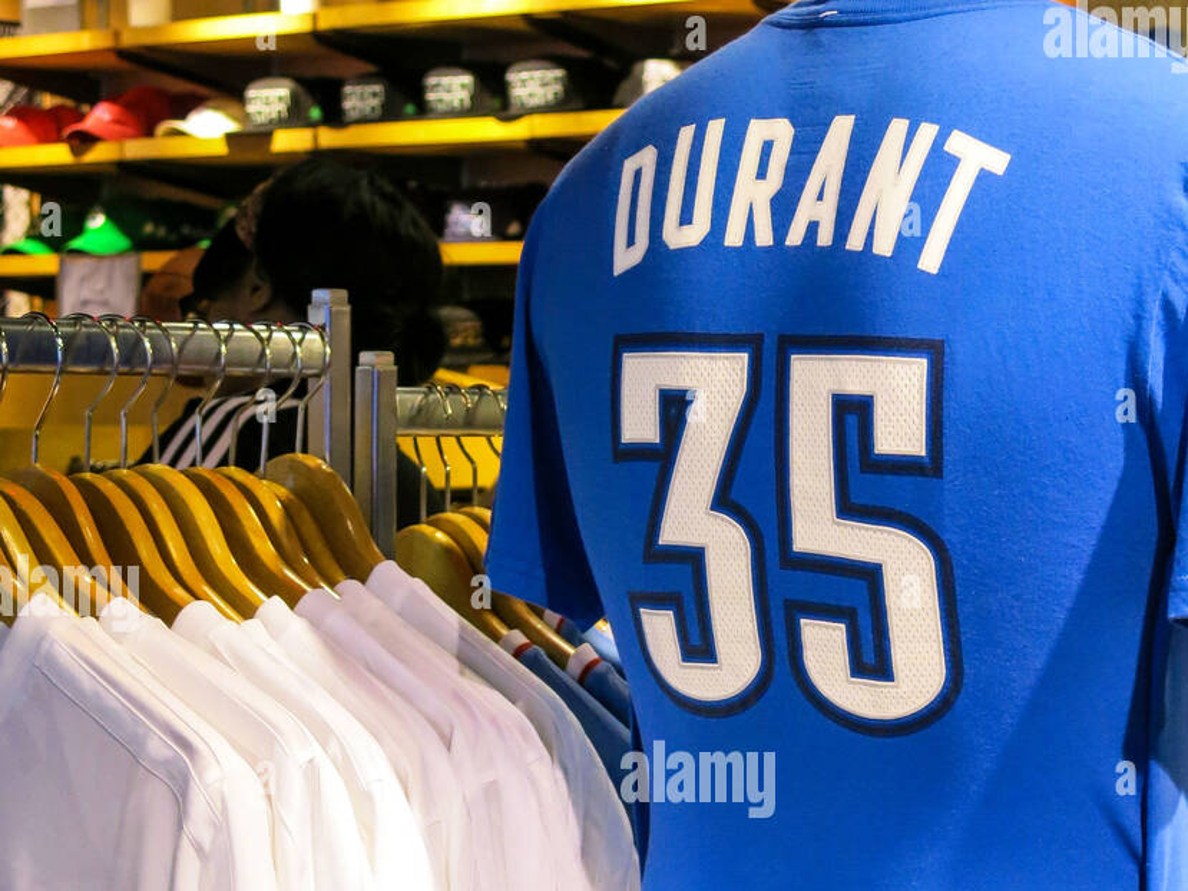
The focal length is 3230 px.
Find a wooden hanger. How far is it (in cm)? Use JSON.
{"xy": [133, 546], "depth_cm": 261.8}
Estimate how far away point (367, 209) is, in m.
3.410
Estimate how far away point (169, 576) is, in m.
2.614
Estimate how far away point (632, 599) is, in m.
2.503
